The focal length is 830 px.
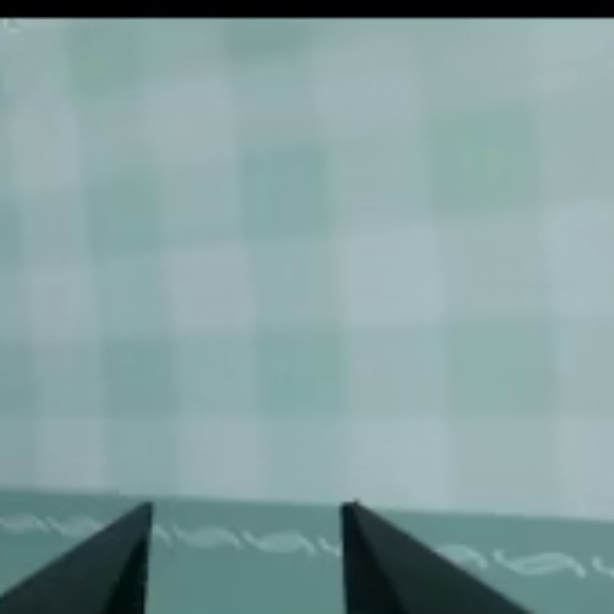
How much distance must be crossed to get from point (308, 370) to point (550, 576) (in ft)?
0.40

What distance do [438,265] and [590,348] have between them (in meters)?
0.06

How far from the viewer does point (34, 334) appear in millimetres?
399

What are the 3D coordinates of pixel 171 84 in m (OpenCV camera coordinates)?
(-0.060, -0.099, 0.373)

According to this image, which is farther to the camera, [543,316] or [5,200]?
[5,200]

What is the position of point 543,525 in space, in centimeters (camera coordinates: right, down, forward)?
(8.7, 8.1, 31.0)

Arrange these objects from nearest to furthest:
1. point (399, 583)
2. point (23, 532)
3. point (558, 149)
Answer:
point (399, 583)
point (558, 149)
point (23, 532)

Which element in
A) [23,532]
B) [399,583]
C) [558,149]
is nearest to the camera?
[399,583]

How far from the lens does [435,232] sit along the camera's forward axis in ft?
1.07

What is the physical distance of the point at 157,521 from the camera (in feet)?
1.23

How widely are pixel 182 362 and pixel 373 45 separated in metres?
0.15

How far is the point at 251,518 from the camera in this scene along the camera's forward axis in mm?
356

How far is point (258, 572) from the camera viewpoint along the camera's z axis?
1.164ft

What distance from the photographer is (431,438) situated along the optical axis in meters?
0.33

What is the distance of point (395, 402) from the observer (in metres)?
0.33

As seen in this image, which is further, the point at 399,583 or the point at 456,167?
the point at 456,167

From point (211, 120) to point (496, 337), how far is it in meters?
0.15

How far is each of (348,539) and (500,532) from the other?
0.500 feet

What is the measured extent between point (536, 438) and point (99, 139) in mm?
234

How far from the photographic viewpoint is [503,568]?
316mm

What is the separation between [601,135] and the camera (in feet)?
1.00

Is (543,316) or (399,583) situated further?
(543,316)

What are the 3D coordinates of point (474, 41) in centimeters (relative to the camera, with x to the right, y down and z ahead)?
(6.2, -9.9, 32.5)
